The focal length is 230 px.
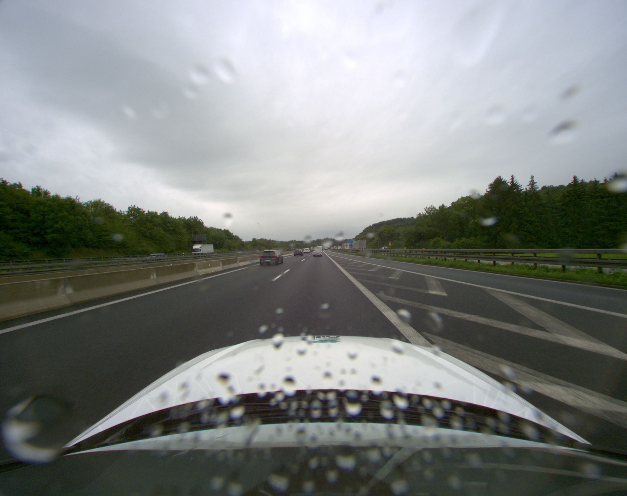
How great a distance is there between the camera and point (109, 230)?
49.6 metres

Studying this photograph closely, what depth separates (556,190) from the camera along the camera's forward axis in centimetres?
5434

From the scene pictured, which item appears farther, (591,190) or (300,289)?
(591,190)

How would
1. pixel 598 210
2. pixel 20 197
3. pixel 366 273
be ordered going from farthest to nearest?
pixel 598 210, pixel 20 197, pixel 366 273

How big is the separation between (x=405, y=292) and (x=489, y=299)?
2.27 meters

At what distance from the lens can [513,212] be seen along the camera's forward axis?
186ft

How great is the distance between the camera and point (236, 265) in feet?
66.0

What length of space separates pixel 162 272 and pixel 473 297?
1245cm

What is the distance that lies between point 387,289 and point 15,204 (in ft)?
184

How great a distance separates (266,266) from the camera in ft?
69.3

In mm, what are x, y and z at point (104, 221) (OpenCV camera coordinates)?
(-45477, -5172, 50014)

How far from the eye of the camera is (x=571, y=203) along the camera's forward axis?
5254 centimetres

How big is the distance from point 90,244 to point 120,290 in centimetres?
5490

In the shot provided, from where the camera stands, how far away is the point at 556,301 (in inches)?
245

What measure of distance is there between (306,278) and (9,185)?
5455 centimetres

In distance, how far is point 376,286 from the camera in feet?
29.4

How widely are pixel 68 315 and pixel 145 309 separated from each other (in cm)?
160

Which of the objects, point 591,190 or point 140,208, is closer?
point 591,190

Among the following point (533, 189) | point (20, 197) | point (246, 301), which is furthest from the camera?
point (533, 189)

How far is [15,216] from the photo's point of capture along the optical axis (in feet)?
111

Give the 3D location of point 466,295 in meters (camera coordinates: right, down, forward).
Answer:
(4.50, 1.47, 7.13)

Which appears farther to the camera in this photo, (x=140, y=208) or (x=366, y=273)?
(x=140, y=208)

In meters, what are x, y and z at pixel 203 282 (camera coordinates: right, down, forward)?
(-5.41, 1.68, 11.09)
